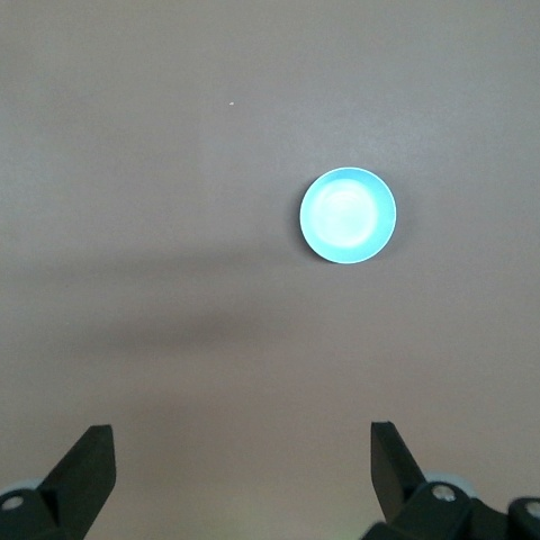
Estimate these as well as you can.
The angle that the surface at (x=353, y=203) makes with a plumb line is 86°.
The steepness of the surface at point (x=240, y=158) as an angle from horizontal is 0°.
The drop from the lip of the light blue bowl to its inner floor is 2.2 centimetres.
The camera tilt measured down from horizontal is 80°.
